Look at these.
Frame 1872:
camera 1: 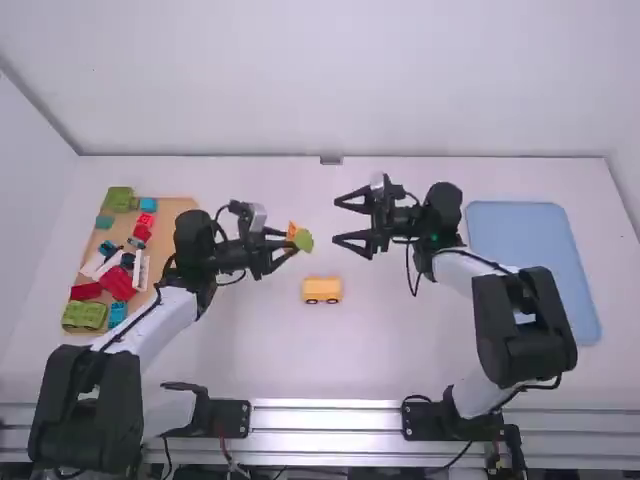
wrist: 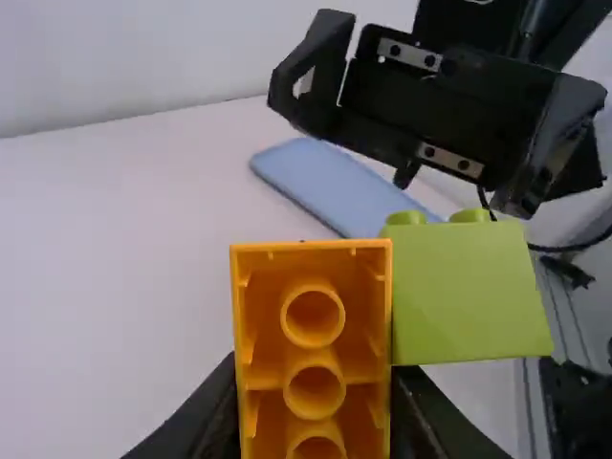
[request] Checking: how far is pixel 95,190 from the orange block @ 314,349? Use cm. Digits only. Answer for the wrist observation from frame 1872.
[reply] 42.2
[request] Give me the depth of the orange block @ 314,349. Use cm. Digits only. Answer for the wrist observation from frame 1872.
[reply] 7.9
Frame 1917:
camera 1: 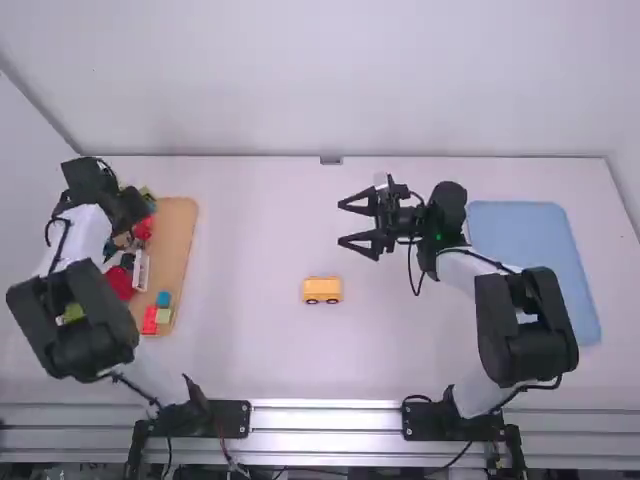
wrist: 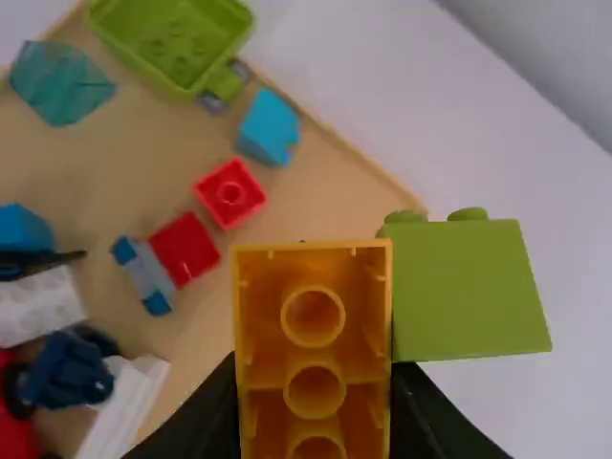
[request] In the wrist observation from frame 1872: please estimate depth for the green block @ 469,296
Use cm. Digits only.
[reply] 7.8
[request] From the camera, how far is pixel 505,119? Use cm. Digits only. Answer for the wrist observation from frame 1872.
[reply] 18.8
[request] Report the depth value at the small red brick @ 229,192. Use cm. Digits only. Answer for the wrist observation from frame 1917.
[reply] 21.8
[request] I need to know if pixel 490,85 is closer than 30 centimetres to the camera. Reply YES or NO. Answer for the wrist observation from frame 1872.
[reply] YES
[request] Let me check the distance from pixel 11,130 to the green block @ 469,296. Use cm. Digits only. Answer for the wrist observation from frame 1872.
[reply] 54.7
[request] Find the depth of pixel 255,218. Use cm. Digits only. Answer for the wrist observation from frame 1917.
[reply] 24.0
